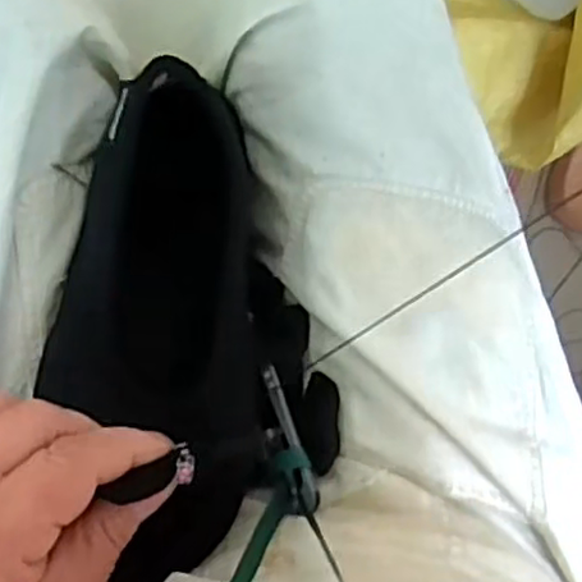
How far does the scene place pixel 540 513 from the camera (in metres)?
0.375

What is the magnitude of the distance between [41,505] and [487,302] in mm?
212

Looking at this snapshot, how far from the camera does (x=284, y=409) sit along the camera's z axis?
38.7 centimetres

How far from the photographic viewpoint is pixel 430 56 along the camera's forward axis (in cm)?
37.9

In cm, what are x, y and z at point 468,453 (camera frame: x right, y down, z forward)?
(8.1, 7.4, 37.4)

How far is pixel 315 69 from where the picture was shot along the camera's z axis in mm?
371

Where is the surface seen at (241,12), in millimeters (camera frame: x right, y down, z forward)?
(-24, -134, 392)

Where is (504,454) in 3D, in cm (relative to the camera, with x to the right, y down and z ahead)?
(9.8, 7.5, 37.5)

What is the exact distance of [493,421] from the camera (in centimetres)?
37.6

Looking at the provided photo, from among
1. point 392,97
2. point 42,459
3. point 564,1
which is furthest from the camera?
point 564,1

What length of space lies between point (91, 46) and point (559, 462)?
298mm

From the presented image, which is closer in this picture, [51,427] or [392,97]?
[51,427]

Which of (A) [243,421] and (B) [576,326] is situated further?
(B) [576,326]

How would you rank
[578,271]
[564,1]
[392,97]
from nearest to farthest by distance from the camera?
[392,97], [564,1], [578,271]

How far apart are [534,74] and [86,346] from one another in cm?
46.5

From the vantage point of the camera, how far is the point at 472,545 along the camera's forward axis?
14.19 inches

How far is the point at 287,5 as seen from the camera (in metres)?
0.373

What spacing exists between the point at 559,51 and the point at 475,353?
36.9 cm

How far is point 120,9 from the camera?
1.496ft

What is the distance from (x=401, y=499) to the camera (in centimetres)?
37.5

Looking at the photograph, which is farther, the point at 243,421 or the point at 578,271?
the point at 578,271

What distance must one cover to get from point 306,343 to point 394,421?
5.6cm

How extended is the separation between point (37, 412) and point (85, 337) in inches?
2.35
